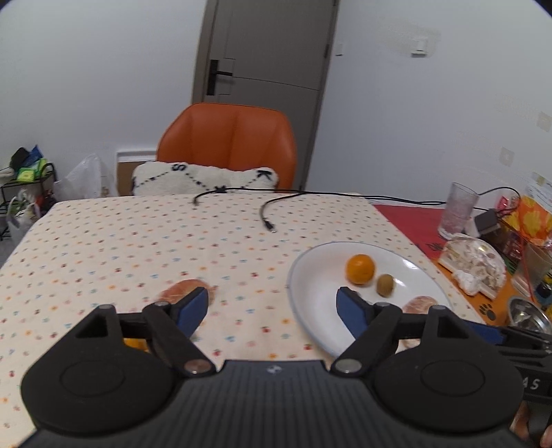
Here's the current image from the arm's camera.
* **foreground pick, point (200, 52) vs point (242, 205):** Point (242, 205).
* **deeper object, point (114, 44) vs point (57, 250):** Point (114, 44).
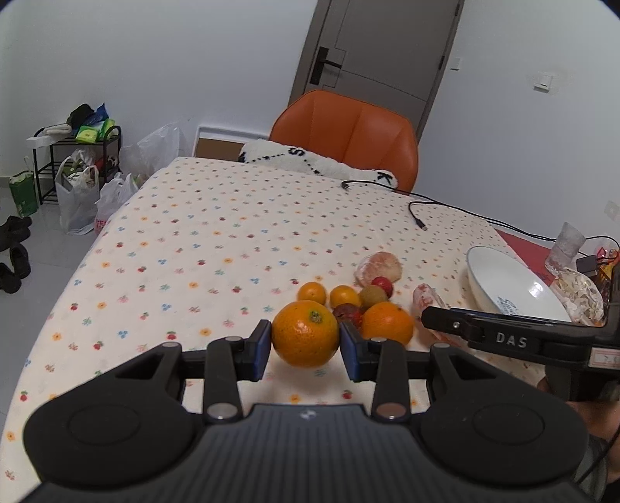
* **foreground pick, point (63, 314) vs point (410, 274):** Point (63, 314).
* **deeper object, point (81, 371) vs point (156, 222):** Point (156, 222).
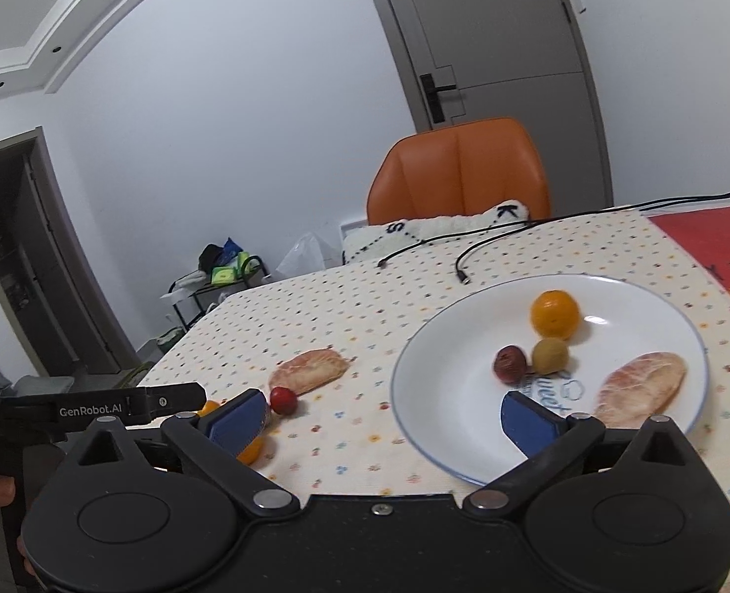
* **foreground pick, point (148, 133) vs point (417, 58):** Point (417, 58).
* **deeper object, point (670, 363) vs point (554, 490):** Point (670, 363).
